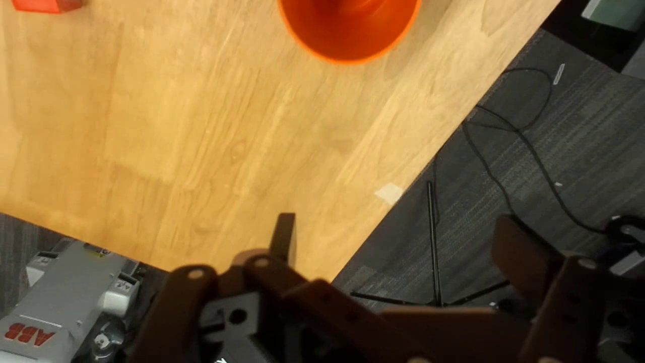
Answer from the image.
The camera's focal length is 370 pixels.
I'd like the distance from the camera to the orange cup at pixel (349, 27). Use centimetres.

27.1 cm.

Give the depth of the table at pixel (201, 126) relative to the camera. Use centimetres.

36.1 cm.

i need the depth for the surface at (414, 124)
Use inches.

13.6 in.

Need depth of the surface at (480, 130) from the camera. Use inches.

44.0 in.

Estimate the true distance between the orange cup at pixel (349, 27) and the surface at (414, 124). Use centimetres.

11.5 cm.

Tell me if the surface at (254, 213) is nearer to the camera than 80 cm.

Yep.

